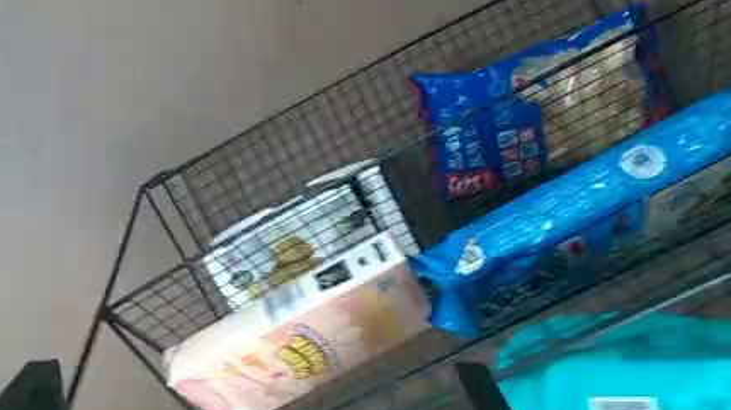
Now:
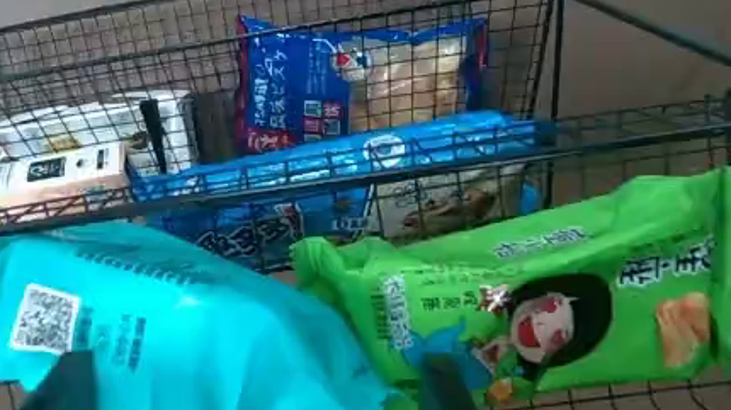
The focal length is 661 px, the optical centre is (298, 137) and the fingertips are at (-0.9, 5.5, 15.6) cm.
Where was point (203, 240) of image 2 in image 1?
[493, 297]
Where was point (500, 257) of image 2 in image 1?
out of view
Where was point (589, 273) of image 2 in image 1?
out of view
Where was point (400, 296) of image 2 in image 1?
out of view
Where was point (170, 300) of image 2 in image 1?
out of view
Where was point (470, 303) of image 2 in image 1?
out of view
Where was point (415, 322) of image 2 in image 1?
out of view
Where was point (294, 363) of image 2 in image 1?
out of view
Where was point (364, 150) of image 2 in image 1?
[623, 168]
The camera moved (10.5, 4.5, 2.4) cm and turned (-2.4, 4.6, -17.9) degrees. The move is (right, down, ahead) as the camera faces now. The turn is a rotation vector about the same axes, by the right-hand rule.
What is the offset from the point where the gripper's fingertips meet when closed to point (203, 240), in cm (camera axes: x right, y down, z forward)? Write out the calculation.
In image 1: (493, 297)
Lens distortion: small
With the camera's turn undone = (493, 297) rotated by (2.4, -4.6, 17.9) degrees = (383, 308)
Parallax in x = 383 - 203 = 180 px
Pixels from centre = 383 - 298 = 85 px
Depth = (focal length × move right - pixels from centre × move ahead) / parallax = (661 × 10.5 - 85 × 2.4) / 180 = (6940.5 - 204) / 180 = 6736.5 / 180 = 37.4 cm
Right of the camera = (x - centre x) × depth / focal length = (203 - 298) × 37.4 / 661 = -5.4 cm
Down from the camera = (y - centre y) × depth / focal length = (240 - 137) × 37.4 / 661 = 5.8 cm
Offset = (right, down, depth) - fingertips = (-5.4, 5.8, 37.4) - (-0.9, 5.5, 15.6) = (-4.5, 0.3, 21.8) cm
Is that point where the fingertips would close? no
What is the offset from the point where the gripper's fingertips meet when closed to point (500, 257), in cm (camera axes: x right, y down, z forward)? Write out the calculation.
In image 1: out of view, so can't triangulate
Depth ≈ 17.1 cm
Right of the camera = (x - centre x) × depth / focal length = (500 - 298) × 17.1 / 661 = 5.2 cm
Down from the camera = (y - centre y) × depth / focal length = (257 - 137) × 17.1 / 661 = 3.1 cm
Offset = (right, down, depth) - fingertips = (5.2, 3.1, 17.1) - (-0.9, 5.5, 15.6) = (6.1, -2.4, 1.5) cm
Is that point where the fingertips would close? no
